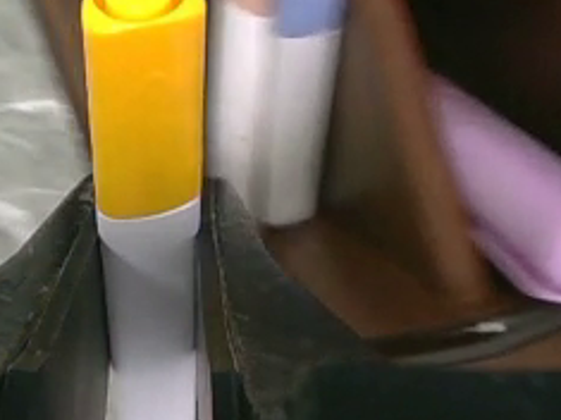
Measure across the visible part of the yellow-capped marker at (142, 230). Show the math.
Physical size: about 1.2 cm
Endpoints: (99, 230), (196, 230)
Apparent size = 196 - 99 = 97 px
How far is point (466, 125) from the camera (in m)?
0.190
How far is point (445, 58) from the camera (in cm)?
22.2
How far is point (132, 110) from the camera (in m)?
0.099
